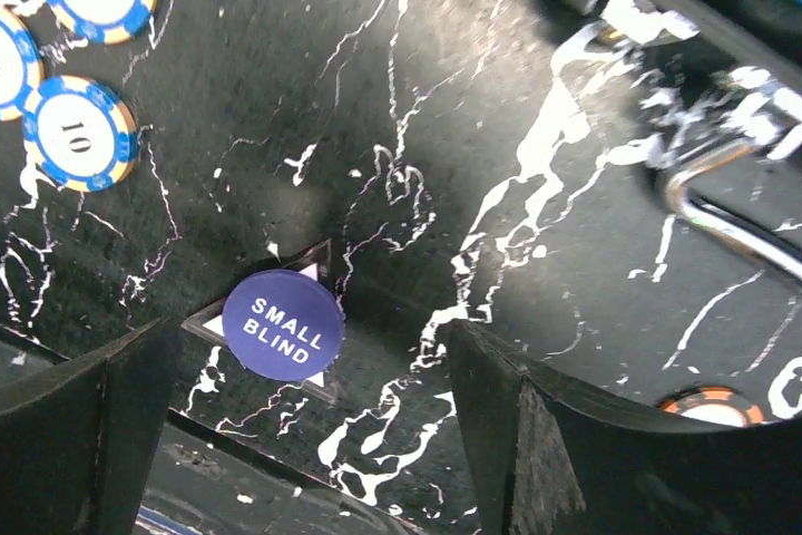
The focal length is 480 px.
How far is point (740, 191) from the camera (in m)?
0.158
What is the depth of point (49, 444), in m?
0.081
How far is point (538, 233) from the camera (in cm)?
17.2
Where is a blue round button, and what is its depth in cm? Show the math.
Pixel: (284, 320)
Endpoints: (223, 324), (343, 324)
Apparent size = 343 - 223 = 120 px
Physical size: about 4.7 cm
Depth = focal length * physical size / apparent size = 480 * 4.7 / 120 = 18.8 cm
